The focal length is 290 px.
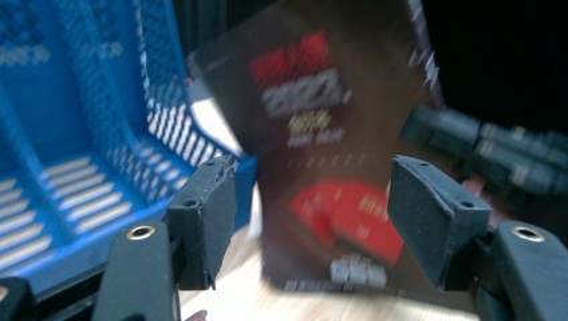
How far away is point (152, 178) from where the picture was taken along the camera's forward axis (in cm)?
31.1

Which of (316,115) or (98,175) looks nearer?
(316,115)

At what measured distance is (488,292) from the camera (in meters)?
0.063

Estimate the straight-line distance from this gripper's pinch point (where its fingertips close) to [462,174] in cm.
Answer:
14.2

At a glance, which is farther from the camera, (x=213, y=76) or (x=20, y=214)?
(x=20, y=214)

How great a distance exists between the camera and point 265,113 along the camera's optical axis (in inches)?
11.05

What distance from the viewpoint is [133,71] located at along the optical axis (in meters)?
0.415

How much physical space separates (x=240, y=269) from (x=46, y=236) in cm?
20.7

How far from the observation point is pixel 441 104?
0.206m

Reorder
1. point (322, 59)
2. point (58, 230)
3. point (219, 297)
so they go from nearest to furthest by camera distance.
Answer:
point (322, 59)
point (219, 297)
point (58, 230)

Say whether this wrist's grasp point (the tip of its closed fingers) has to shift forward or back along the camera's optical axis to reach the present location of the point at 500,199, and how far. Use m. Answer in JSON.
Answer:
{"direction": "forward", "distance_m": 0.068}

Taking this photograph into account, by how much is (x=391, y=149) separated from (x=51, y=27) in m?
0.391

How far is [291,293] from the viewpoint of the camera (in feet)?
0.965

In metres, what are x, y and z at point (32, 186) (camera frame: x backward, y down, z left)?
(-0.353, 0.033, 0.307)

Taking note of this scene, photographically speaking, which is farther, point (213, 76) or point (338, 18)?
point (213, 76)

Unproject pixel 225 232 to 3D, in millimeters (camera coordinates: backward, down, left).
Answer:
(-91, 23, 18)

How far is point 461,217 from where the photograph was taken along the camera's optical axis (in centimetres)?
6.8

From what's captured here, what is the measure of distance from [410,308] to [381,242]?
11.0 centimetres

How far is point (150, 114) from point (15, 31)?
0.574ft

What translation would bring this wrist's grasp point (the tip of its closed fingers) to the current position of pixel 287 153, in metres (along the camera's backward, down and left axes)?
(-0.173, -0.013, 0.006)

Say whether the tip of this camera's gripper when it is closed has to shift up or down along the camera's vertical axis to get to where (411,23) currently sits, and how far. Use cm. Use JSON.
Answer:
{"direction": "up", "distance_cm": 9.9}

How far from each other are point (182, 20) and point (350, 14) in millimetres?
2242

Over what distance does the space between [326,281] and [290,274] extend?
37 mm

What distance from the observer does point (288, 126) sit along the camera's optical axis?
10.80 inches

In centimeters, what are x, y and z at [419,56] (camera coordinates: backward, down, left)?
(-20.0, -7.2, -9.5)

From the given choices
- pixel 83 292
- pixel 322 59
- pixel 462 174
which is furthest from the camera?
pixel 322 59

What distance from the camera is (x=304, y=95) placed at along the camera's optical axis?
25.2cm
